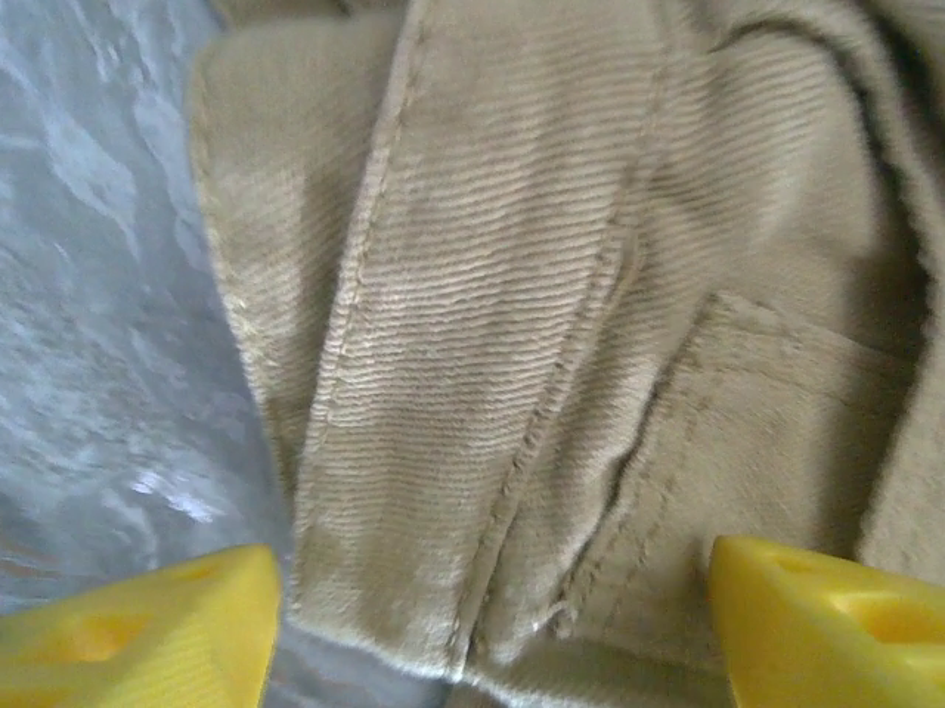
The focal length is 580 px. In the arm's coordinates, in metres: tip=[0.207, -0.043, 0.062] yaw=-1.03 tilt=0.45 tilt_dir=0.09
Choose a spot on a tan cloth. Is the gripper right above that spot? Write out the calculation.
Tan cloth: pixel (576, 288)
Spot straight below the gripper: (479, 556)
Error right in the picture: about 0.012 m
Error up in the picture: about 0.045 m
Picture right, in the arm's axes = (cos(yaw), sin(yaw)) = (cos(-1.03), sin(-1.03)) = (0.515, -0.857)
Picture up, in the arm's axes = (-sin(yaw), cos(yaw)) = (0.857, 0.515)
Move = error right * picture right + error up * picture up = 0.012 * (0.515, -0.857) + 0.045 * (0.857, 0.515) = (0.045, 0.013) m
Goal = tip + move = (0.207, -0.043) + (0.045, 0.013) = (0.252, -0.030) m
Length of the move = sqrt(0.045^2 + 0.013^2) = 0.047 m
Lined up (within 0.02 m)? 0.047 >= 0.02, so no
